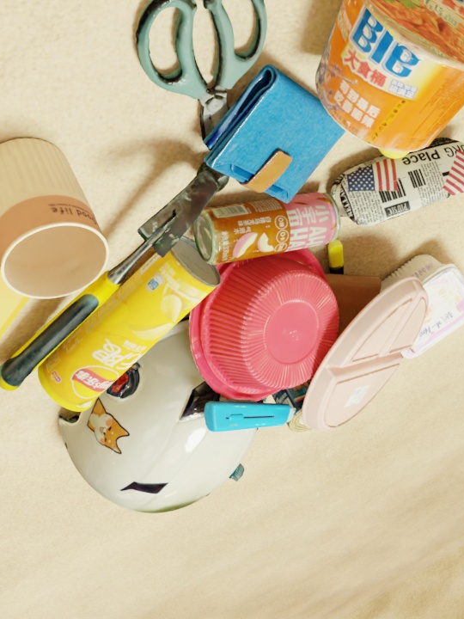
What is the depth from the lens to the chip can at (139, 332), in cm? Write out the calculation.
Edges: (51, 397), (200, 255)
Physical span across the view ~ 21.6 cm
Span in pixels = sqrt((200 - 51)**2 + (397 - 255)**2) = 206 px
Focal length ~ 790 px
Depth = focal length * physical span / span in pixels = 790 * 21.6 / 206 = 82.8 cm
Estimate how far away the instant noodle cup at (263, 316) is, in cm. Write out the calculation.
Edges: (261, 256), (261, 400)
Physical span across the view ~ 16.0 cm
Span in pixels = 400 - 256 = 144 px
Depth = focal length * physical span / span in pixels = 790 * 16.0 / 144 = 87.8 cm
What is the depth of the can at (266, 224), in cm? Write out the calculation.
Edges: (194, 239), (338, 214)
Physical span across the view ~ 15.1 cm
Span in pixels = sqrt((338 - 194)**2 + (239 - 214)**2) = 146 px
Depth = focal length * physical span / span in pixels = 790 * 15.1 / 146 = 81.7 cm
